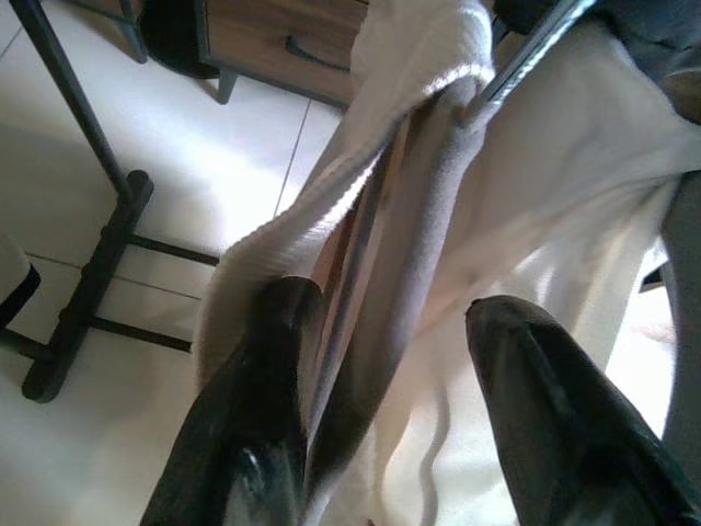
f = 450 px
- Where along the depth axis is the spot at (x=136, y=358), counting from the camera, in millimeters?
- 791 mm.
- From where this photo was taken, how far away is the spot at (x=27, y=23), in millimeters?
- 460 mm.
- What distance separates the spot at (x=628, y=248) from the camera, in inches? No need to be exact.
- 6 in.
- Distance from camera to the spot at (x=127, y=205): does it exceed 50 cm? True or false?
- True.
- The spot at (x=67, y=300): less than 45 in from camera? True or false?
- True.
